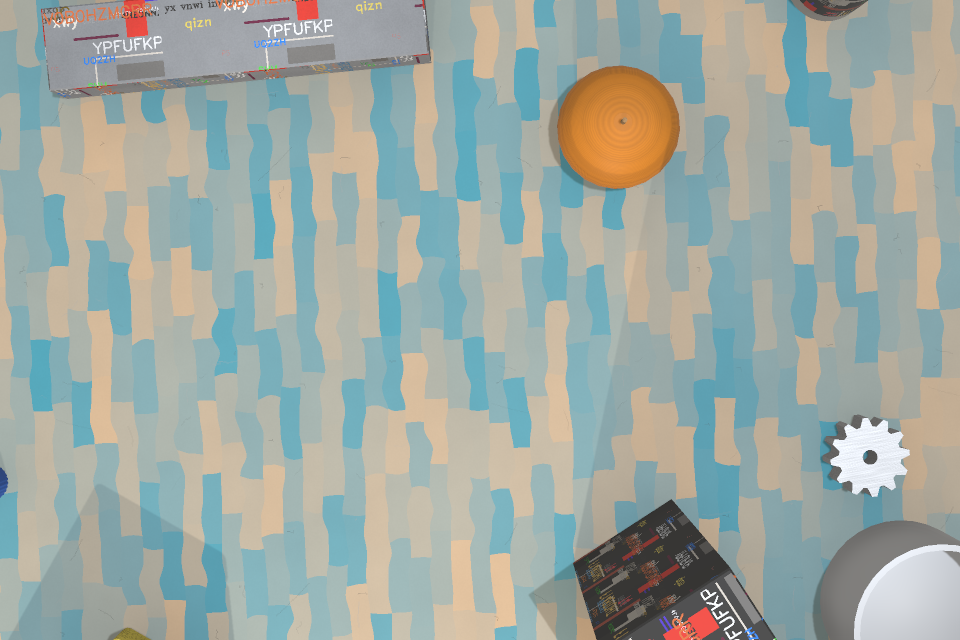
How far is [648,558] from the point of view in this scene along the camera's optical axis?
2.457ft

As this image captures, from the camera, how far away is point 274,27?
2.648 feet

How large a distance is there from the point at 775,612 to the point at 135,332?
370mm

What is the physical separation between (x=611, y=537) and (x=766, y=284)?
0.157m

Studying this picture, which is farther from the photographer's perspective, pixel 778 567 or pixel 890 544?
pixel 778 567

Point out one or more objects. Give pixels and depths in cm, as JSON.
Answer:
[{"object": "gear", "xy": [876, 460], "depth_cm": 82.8}]

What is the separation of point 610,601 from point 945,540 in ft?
0.604

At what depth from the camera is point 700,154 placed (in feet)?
2.770

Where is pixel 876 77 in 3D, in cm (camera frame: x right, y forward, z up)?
(20.9, 84.3, 12.8)

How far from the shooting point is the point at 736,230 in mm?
845

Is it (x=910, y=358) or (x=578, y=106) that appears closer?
(x=578, y=106)

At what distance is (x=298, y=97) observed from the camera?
84.4 cm

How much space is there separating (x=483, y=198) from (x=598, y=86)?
0.093 metres

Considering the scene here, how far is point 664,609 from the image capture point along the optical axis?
645 mm

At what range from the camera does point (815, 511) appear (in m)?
0.848

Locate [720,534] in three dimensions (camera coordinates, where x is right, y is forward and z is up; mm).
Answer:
(128, 849, -114)

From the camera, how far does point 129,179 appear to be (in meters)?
0.846

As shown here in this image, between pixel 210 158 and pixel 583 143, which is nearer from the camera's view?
pixel 583 143
